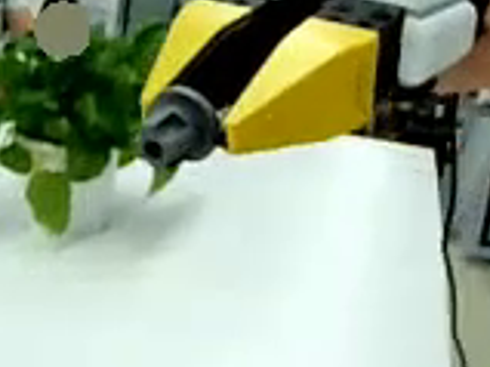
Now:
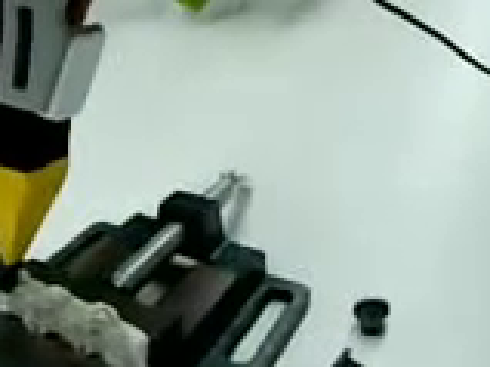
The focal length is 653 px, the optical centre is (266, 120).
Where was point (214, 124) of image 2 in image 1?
out of view
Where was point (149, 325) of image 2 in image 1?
out of view
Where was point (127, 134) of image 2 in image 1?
out of view
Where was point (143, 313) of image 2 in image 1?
out of view
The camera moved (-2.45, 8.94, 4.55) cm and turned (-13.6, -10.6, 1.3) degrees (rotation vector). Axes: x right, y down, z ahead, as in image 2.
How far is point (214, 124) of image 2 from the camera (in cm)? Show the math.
Match in image 1: out of view, so can't triangulate
Depth ≈ 53.7 cm
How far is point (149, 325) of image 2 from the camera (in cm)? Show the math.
Match in image 1: out of view, so can't triangulate
Depth ≈ 24.6 cm
